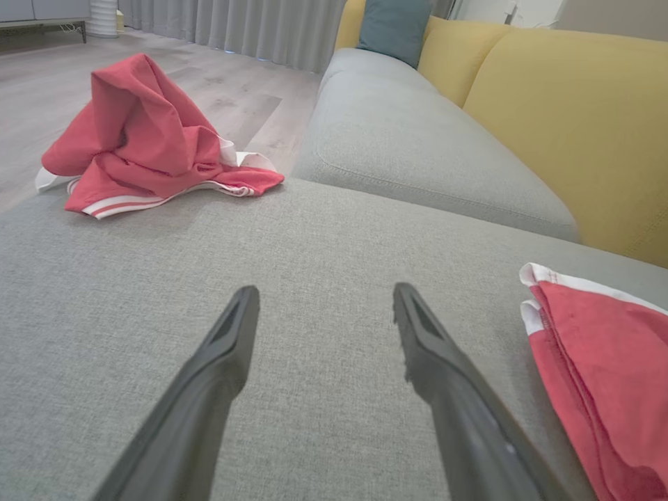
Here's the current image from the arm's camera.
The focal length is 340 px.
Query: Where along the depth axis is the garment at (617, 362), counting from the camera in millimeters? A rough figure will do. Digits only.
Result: 196
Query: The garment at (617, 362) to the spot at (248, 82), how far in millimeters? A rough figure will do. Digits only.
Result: 2646
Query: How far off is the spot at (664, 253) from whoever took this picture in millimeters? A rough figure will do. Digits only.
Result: 594
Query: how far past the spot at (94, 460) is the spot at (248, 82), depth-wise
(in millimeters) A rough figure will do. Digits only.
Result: 2261
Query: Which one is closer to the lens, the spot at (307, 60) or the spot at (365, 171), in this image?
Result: spot at (365, 171)
